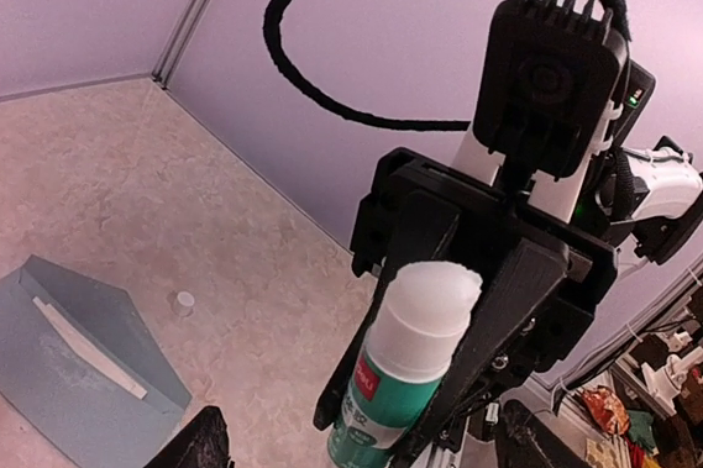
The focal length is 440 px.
How far is the small white cap at pixel (421,321) from the end of the gripper fingers?
[1] 0.010 meters [2] 0.019 meters [3] 0.006 meters [4] 0.036 meters
Answer: 4
